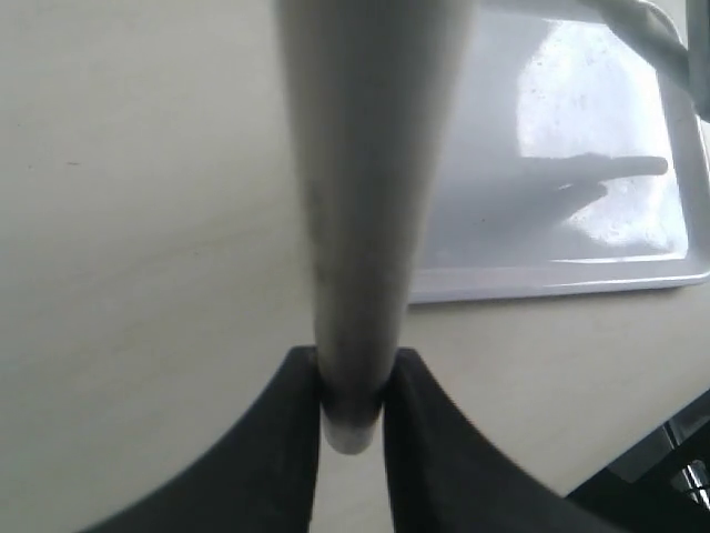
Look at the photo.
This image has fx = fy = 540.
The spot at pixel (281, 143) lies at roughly 0.28 m from the camera.
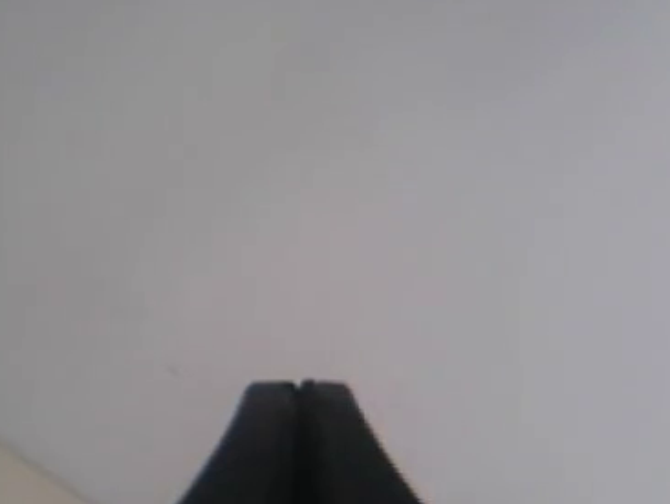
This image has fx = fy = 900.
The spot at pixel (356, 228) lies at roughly 0.67 m from the camera.
